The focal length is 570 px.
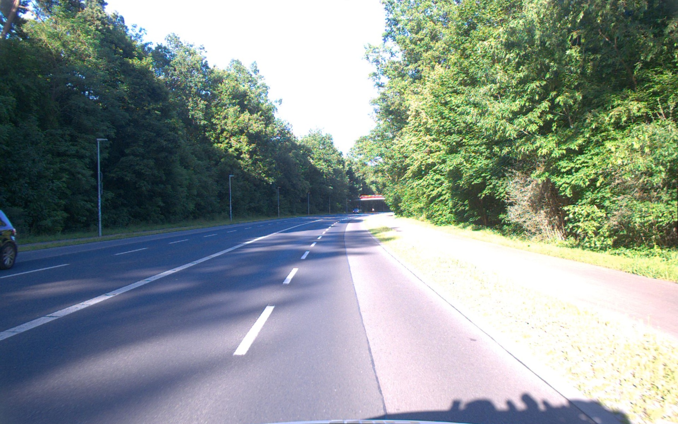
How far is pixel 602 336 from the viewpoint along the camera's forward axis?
702cm

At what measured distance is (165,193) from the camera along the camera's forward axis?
49081 millimetres

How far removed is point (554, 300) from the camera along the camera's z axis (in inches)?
382

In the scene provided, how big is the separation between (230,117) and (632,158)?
61.7m

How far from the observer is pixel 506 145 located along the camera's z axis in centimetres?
2538

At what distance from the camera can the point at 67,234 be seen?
3473cm

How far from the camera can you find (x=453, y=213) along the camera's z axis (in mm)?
45352

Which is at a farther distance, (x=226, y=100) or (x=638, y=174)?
(x=226, y=100)

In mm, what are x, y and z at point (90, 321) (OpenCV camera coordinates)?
(-3572, 1507, 8031)

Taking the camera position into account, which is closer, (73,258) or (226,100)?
(73,258)

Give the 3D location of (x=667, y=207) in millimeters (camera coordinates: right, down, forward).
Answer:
(8513, -36, 15016)

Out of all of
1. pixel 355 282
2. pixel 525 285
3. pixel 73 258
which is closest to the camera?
pixel 525 285

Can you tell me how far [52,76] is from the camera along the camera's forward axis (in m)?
33.2

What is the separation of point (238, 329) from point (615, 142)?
1407cm

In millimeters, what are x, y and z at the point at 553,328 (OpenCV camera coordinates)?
(2783, 1521, 7574)

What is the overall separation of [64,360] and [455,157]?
87.9ft

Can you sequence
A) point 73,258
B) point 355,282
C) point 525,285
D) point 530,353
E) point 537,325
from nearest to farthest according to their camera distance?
point 530,353 → point 537,325 → point 525,285 → point 355,282 → point 73,258

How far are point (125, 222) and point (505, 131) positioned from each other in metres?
29.9

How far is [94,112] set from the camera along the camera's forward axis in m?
35.7

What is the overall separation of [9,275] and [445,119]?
73.3 feet

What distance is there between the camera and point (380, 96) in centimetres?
7259

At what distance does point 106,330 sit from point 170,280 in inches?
212

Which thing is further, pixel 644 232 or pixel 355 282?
pixel 644 232
